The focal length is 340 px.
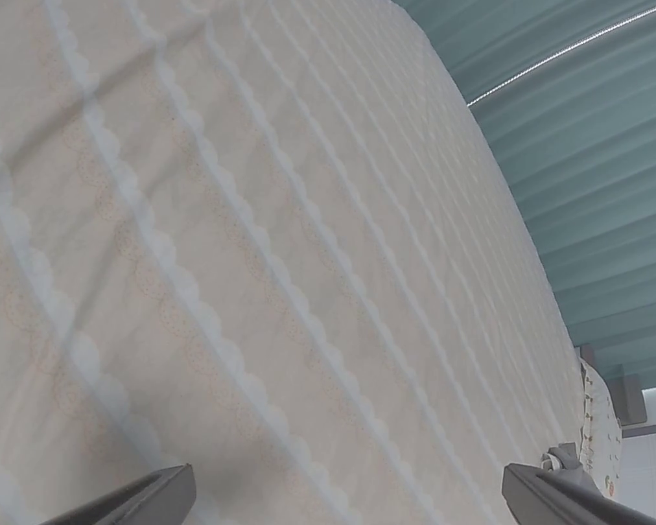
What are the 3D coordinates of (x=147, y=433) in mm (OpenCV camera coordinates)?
(-105, 94, 163)

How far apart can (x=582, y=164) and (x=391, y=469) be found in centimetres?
154.0

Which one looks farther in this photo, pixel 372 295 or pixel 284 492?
pixel 372 295

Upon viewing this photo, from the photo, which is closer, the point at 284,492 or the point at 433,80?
the point at 284,492

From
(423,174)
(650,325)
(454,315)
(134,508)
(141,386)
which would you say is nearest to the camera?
(134,508)

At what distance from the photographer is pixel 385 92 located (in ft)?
1.893

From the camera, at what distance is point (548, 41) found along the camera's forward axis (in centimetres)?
111.9

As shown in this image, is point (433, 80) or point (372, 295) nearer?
point (372, 295)

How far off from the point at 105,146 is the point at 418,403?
368 millimetres

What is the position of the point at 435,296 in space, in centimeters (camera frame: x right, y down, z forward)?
(14.5, 4.4, 43.9)

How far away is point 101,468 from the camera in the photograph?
139mm

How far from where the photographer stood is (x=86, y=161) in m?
0.195

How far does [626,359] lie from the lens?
4.392ft

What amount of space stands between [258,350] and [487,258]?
0.560 m

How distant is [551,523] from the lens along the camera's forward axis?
0.175 ft

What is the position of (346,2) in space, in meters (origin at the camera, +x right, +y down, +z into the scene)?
(0.034, -0.574, 0.650)

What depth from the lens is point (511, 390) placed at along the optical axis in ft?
1.763

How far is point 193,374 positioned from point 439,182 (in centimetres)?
53.9

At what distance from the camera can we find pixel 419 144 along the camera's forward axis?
59.3cm

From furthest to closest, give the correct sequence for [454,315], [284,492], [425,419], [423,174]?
[423,174], [454,315], [425,419], [284,492]

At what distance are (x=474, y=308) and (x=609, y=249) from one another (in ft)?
4.226

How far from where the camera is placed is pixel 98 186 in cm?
19.6

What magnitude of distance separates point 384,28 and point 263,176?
711 mm
